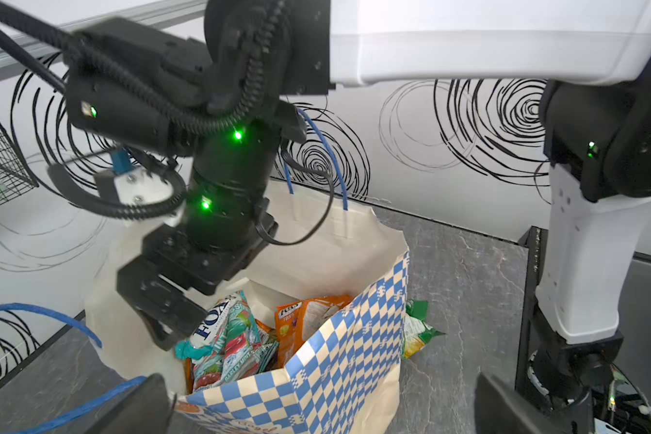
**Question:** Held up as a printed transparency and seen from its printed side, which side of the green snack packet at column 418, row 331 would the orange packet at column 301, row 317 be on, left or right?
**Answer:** left

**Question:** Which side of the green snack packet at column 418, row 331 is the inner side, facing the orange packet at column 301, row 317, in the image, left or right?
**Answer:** left

